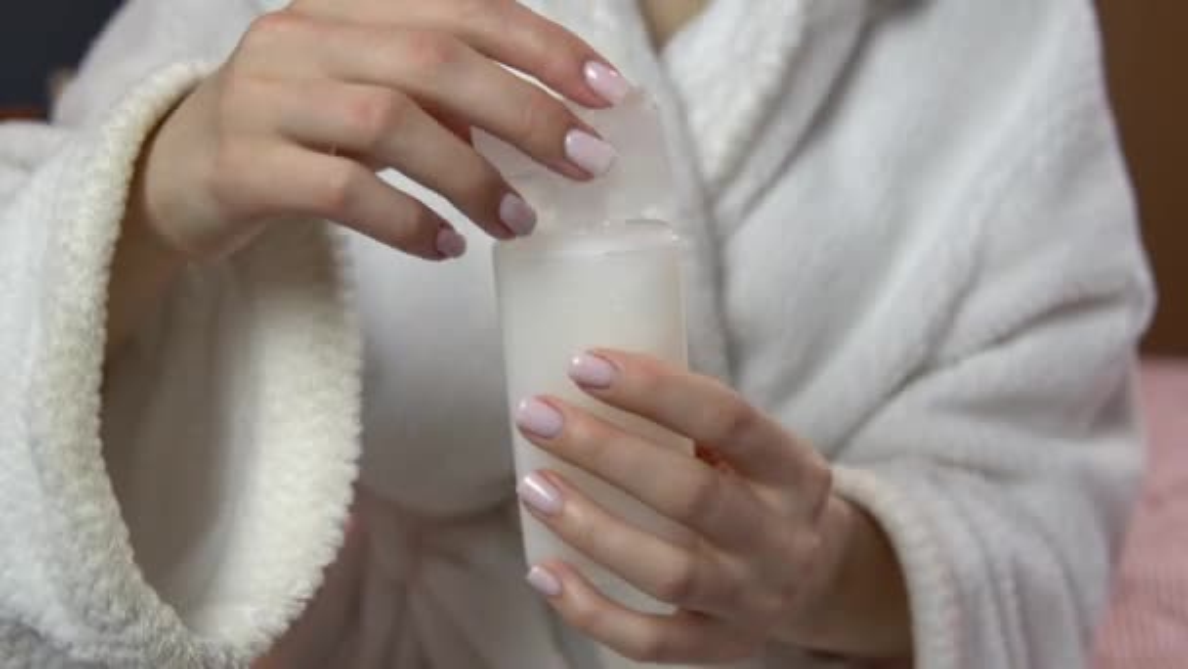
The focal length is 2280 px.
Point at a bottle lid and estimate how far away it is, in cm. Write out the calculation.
Position in the image: (608, 190)
Edge pixels: (509, 182), (667, 159)
Apparent size = sqrt((667 - 509)**2 + (182 - 159)**2) = 160 px
Physical size ~ 5.0 cm
Depth = focal length * physical size / apparent size = 2280 * 5.0 / 160 = 71.2 cm
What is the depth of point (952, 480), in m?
0.930
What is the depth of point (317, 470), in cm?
81.7
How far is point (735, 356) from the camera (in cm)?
96.2
